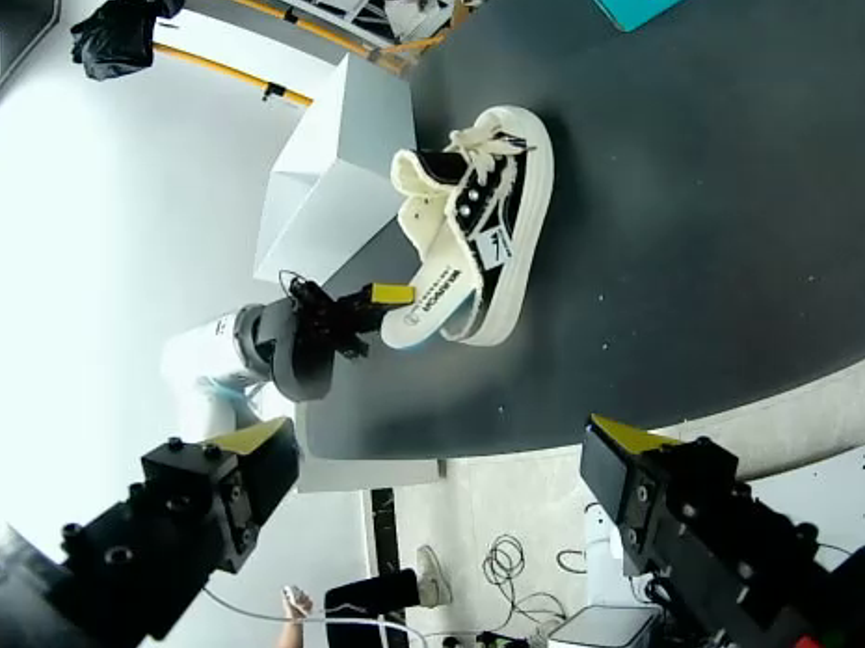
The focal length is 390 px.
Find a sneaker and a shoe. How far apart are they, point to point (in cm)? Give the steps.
Sneaker: pixel (479, 196), depth ≈ 33.7 cm
Shoe: pixel (432, 583), depth ≈ 123.0 cm
Offset in the image plane ≈ 124.8 cm
Depth offset = 123.0 - 33.7 = 89.3 cm
Straight-line distance = √(offset in the image plane² + depth offset²) = √(124.8² + 89.3²) = 153.5 cm
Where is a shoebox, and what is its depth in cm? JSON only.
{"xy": [330, 192], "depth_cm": 53.4}
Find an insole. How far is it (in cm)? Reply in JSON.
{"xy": [445, 282], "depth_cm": 35.8}
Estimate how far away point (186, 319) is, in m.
1.32
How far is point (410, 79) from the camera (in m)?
0.69
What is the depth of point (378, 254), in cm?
62.1
